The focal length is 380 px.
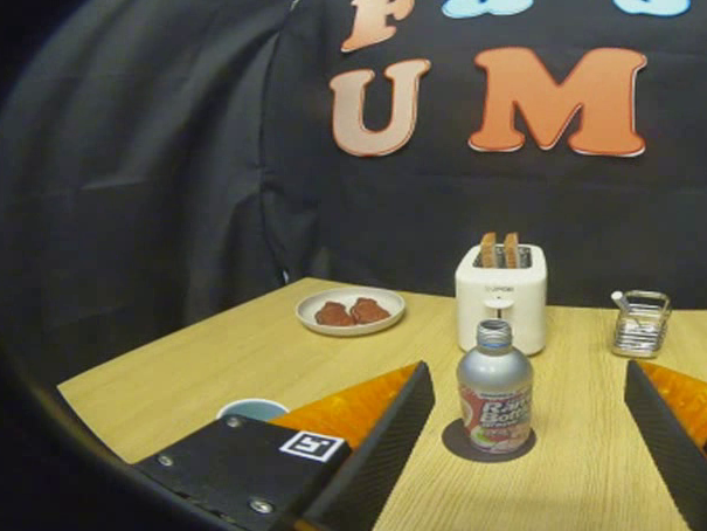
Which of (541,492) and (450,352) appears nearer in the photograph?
(541,492)

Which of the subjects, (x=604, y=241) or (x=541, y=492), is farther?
(x=604, y=241)

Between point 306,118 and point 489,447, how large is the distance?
107.5cm

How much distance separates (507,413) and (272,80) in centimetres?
120.7

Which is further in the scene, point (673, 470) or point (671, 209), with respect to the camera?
point (671, 209)

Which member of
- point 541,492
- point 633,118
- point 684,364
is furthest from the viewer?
point 633,118

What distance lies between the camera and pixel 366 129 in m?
0.96

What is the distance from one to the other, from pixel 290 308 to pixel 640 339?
0.76 metres

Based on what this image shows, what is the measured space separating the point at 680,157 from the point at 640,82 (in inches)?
8.33

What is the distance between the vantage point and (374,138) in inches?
37.50

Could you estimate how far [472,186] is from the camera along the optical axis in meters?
0.83

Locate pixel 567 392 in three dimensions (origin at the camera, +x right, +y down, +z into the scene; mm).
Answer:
(281, 219, 446)

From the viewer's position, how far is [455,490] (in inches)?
12.44

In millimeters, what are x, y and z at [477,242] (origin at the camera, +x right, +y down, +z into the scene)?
(295, -62, 861)

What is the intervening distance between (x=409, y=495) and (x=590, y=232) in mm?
701

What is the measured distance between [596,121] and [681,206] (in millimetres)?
289

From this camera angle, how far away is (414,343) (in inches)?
27.21

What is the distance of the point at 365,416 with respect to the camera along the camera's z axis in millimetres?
116

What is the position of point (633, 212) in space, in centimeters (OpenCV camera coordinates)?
(57.6, -12.4, 61.8)

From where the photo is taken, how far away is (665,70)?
0.47 metres

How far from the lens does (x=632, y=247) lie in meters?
0.64

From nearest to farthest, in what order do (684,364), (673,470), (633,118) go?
(673,470)
(684,364)
(633,118)

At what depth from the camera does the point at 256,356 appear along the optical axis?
663 millimetres
